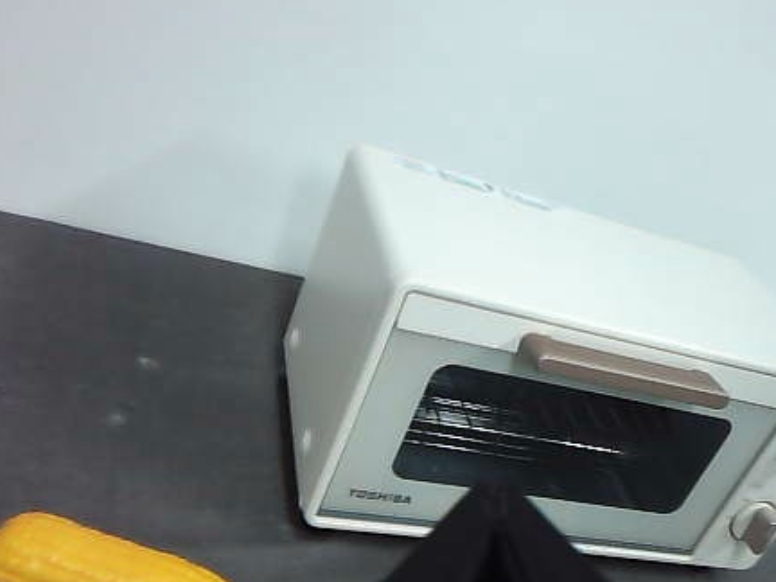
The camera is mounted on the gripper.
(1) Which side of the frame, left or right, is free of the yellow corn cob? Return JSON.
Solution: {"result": "right"}
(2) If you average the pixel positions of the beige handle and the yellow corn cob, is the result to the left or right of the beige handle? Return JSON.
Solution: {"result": "left"}
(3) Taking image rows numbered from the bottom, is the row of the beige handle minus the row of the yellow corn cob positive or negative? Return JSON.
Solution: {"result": "positive"}
